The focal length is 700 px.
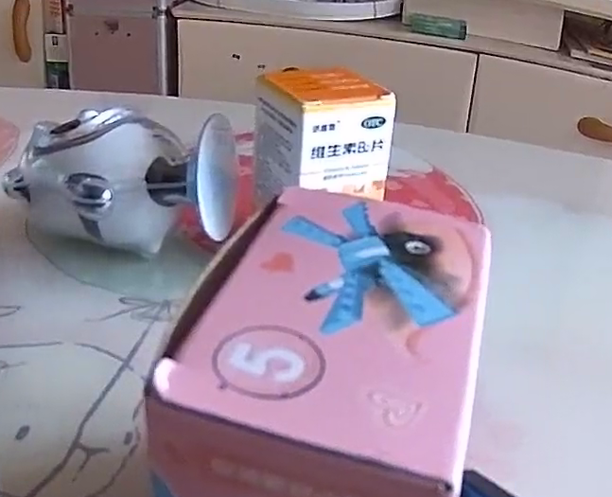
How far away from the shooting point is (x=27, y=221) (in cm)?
26.1

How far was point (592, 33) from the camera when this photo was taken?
1.147 meters

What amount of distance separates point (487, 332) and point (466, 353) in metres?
0.126

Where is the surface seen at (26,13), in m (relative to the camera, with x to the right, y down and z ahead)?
(-0.532, -0.470, 1.240)

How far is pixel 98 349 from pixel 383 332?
123 mm

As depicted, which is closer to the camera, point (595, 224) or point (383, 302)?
point (383, 302)

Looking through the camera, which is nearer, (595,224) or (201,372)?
(201,372)

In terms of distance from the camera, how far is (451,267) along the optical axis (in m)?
0.116

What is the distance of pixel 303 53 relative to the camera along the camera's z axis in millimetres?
1186

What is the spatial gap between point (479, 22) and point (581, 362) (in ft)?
3.457

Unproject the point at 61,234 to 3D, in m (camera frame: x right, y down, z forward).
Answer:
(-0.085, -0.006, 0.235)

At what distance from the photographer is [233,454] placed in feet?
0.284

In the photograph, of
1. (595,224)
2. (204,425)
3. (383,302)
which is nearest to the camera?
(204,425)

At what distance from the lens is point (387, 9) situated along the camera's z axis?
3.893 feet

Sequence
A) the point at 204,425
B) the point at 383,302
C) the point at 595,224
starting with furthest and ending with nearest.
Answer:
1. the point at 595,224
2. the point at 383,302
3. the point at 204,425

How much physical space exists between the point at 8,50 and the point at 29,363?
1.295 m

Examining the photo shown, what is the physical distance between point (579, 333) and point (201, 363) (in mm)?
167

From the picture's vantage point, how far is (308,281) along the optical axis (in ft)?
0.360

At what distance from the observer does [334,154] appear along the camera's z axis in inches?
8.80

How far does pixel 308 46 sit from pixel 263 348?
3.744 feet

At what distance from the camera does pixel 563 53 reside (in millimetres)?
1146

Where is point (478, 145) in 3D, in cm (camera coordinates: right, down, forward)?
(9.1, -5.5, 35.8)
